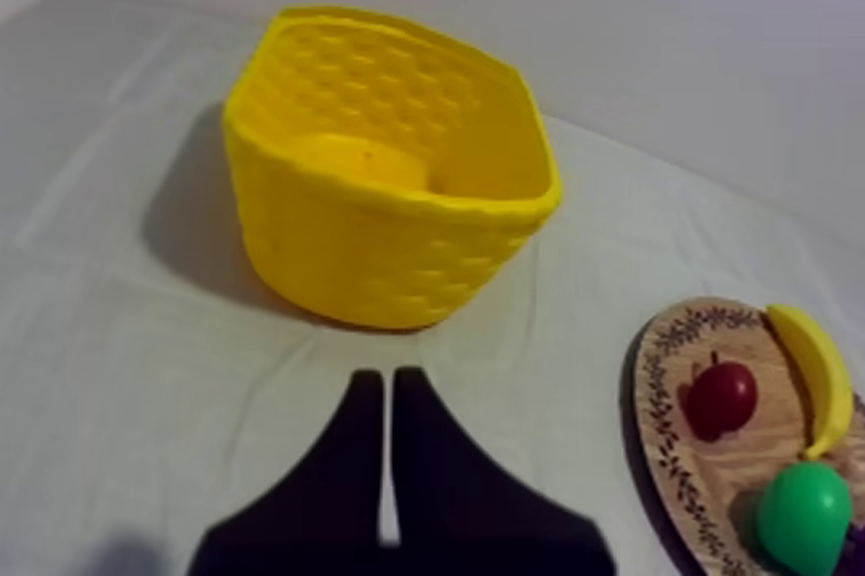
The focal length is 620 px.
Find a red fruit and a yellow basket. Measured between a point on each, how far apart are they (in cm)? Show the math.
Red fruit: at (721, 399), depth ~ 37.1 cm
Yellow basket: at (377, 160), depth ~ 51.4 cm
Gap across the image ~ 29.7 cm
Depth gap = 51.4 - 37.1 = 14.3 cm
Distance = sqrt(gap across the image**2 + depth gap**2) = sqrt(29.7**2 + 14.3**2) = 33.0 cm
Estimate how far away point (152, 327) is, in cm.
34.2
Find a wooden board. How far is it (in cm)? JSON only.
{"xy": [710, 474], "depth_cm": 36.5}
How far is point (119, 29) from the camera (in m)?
0.598
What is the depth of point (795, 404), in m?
0.443
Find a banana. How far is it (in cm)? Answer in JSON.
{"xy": [808, 343], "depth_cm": 46.0}
